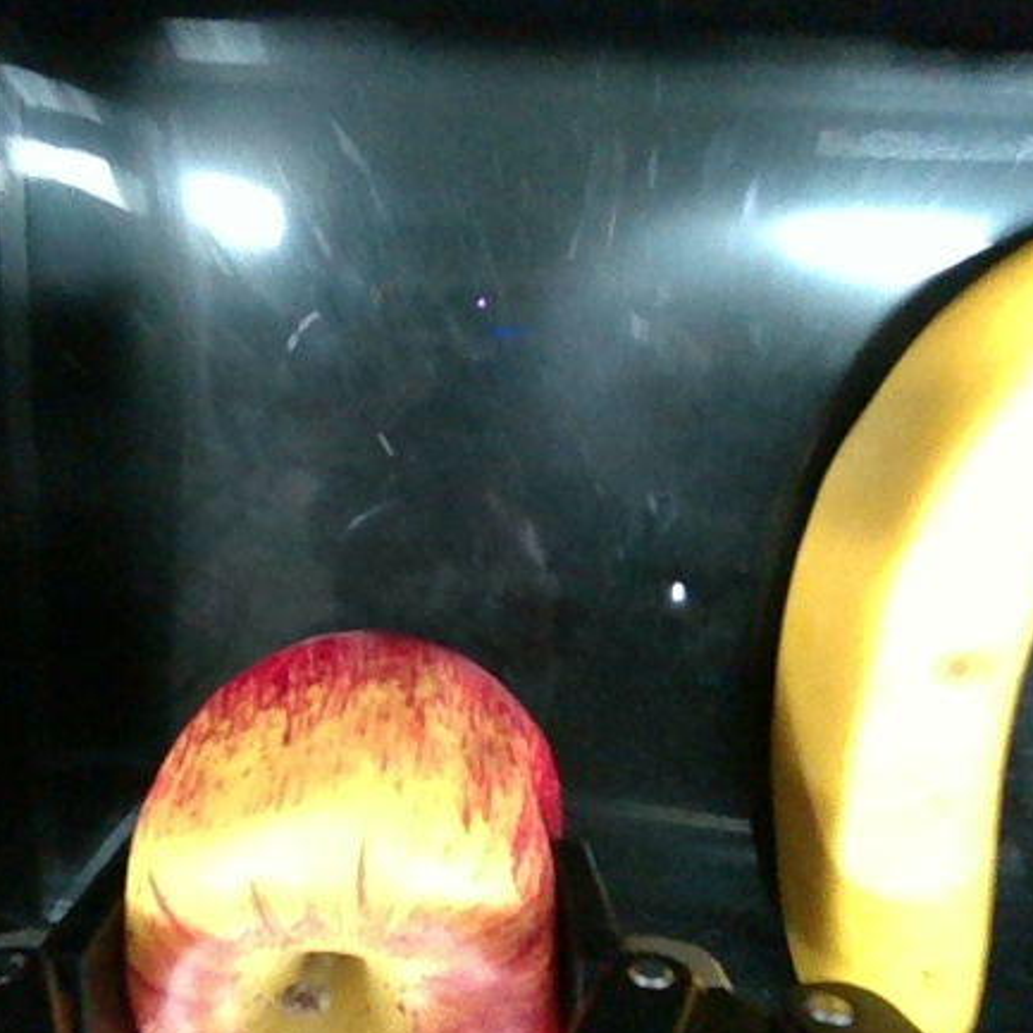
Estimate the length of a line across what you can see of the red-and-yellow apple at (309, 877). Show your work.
Physical size ≈ 5.9 cm
Endpoints: (127, 877), (554, 877)
Size in pixels = 554 − 127 = 427 px
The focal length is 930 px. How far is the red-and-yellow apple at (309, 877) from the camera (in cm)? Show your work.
Distance from the camera = focal length × physical size / size in pixels = 930 × 5.9 / 427 = 12.9 cm
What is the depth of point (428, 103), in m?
0.178
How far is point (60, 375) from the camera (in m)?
0.203
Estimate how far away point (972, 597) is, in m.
0.149
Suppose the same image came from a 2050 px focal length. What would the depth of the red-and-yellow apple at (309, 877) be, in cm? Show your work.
Distance from the camera = focal length × physical size / size in pixels = 2050 × 5.9 / 427 = 28.3 cm
